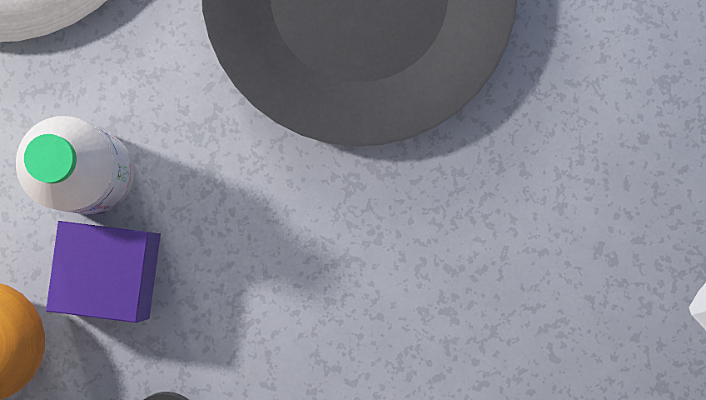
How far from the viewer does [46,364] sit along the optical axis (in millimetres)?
986

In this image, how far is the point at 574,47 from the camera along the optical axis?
3.269 feet

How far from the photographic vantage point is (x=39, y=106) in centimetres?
99.4

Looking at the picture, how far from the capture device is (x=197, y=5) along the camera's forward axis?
0.997m

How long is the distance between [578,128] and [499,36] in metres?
0.089

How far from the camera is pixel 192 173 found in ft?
3.254

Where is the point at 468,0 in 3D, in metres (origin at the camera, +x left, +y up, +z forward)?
(-0.083, 0.143, 0.988)

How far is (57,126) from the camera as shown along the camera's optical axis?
881mm

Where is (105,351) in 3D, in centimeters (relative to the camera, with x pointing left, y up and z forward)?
(17.7, -10.8, 98.6)

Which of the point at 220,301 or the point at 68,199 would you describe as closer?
the point at 68,199

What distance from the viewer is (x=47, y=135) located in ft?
2.786

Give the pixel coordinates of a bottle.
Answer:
(74, 167)

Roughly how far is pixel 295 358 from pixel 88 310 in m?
0.154

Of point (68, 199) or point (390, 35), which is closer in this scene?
point (68, 199)

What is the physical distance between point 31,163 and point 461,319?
32.7 centimetres

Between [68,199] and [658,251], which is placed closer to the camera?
[68,199]

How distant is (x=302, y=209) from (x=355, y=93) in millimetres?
91

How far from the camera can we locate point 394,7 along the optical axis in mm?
993
